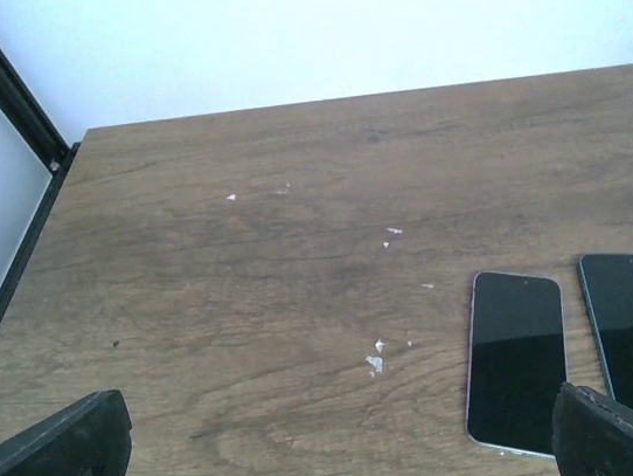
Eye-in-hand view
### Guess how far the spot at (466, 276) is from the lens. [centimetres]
about 40.5 centimetres

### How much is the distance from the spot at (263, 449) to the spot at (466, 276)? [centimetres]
about 22.4 centimetres

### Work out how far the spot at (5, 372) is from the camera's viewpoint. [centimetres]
about 40.7 centimetres

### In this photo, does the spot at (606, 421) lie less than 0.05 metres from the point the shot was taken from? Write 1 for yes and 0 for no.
0

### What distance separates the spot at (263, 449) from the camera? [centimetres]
about 33.4 centimetres

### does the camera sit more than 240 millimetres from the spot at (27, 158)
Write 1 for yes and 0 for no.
1

